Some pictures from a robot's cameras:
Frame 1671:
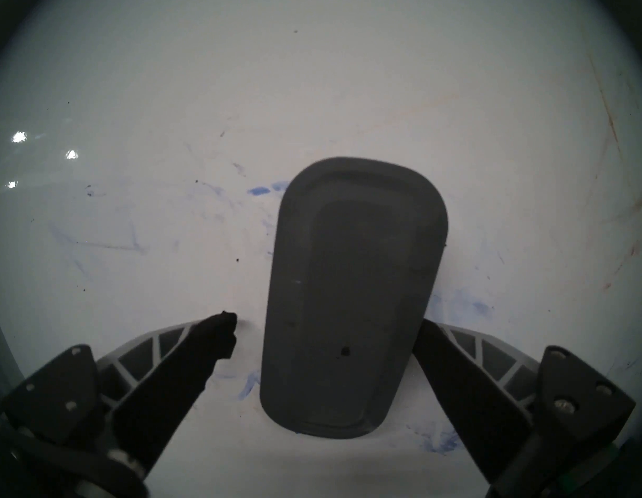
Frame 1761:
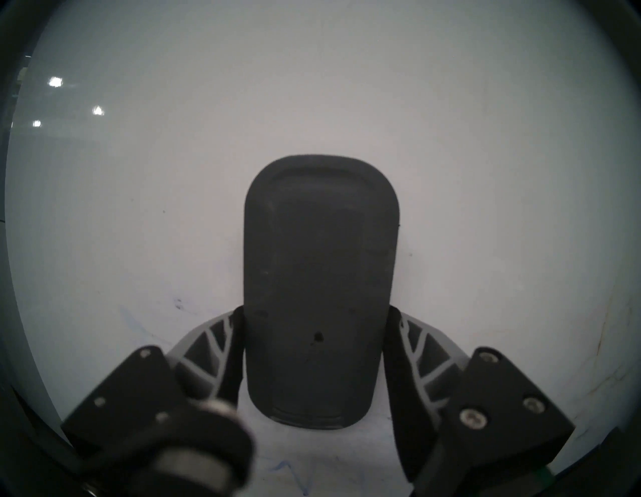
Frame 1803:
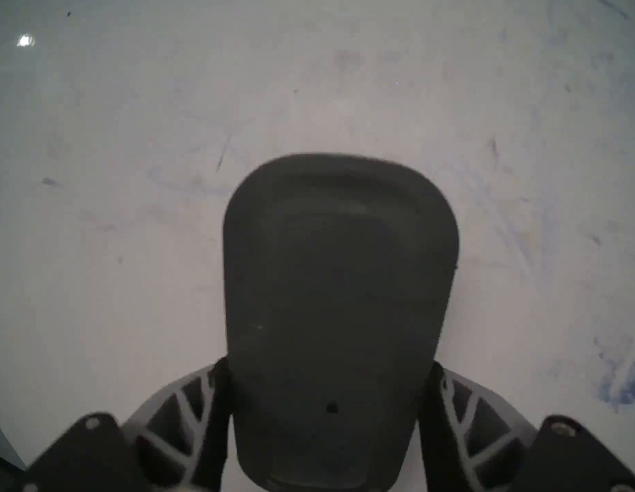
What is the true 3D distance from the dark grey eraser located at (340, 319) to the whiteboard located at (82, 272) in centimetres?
10.9
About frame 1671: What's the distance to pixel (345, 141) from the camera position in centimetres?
9.8
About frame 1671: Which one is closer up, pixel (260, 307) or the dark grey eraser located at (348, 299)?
dark grey eraser located at (348, 299)
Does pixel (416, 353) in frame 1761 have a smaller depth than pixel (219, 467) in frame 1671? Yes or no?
yes
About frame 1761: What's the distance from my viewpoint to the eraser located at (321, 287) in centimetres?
9.1
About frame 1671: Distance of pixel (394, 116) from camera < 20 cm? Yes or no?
yes
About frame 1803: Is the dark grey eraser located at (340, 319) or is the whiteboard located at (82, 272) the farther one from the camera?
whiteboard
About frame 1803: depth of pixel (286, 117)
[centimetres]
9.4
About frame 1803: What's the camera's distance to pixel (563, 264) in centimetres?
9.2
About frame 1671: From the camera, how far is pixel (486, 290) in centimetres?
10.9
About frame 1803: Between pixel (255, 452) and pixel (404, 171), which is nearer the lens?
pixel (404, 171)
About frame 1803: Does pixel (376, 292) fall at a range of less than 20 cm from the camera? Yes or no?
yes
